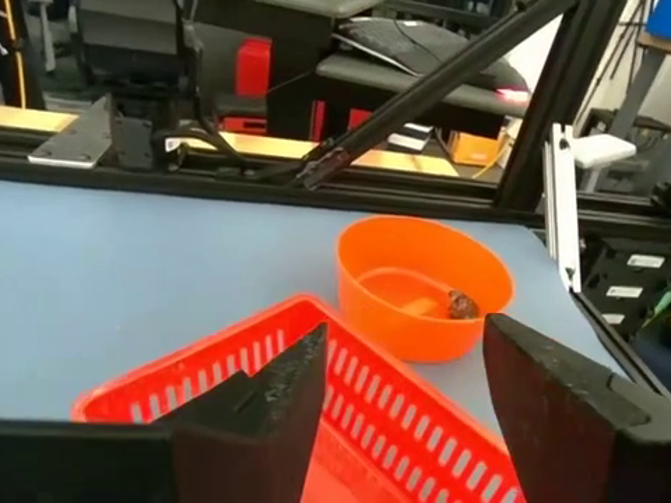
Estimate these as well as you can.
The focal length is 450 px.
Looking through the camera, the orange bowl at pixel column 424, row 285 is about 345 mm away.
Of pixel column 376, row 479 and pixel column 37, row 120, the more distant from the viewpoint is pixel column 37, row 120.
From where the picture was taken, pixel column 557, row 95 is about 394 mm away.
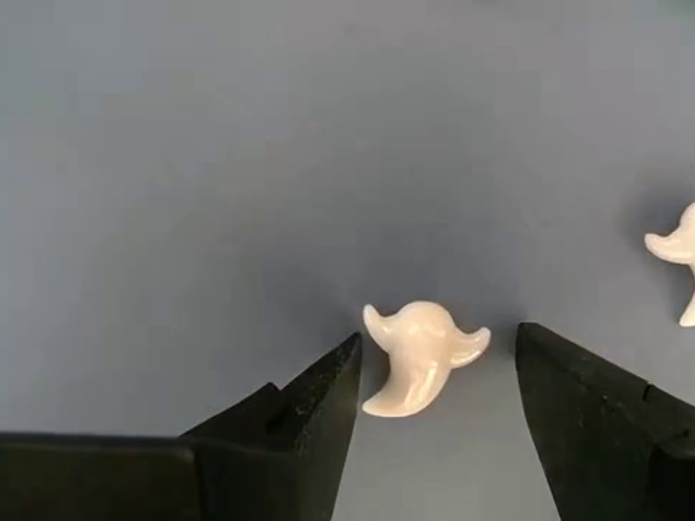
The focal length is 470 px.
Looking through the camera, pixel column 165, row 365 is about 109 mm away.
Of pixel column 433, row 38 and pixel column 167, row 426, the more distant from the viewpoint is pixel column 167, row 426.
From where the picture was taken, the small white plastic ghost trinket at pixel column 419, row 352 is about 103 mm away.
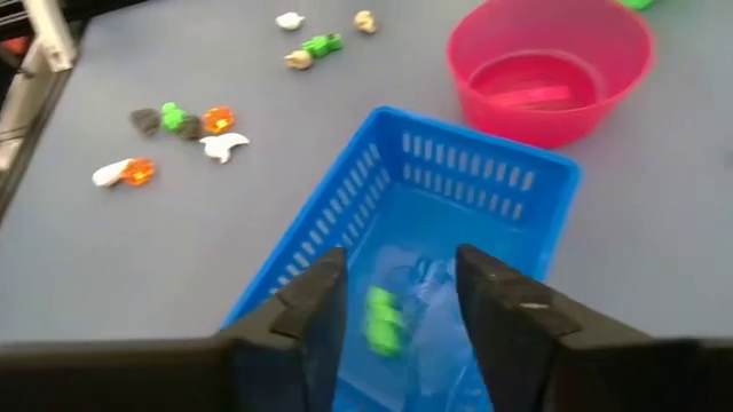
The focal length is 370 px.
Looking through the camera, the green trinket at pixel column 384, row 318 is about 197 mm away.
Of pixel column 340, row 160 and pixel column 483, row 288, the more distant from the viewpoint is pixel column 340, row 160.
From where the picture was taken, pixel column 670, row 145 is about 229 mm away.
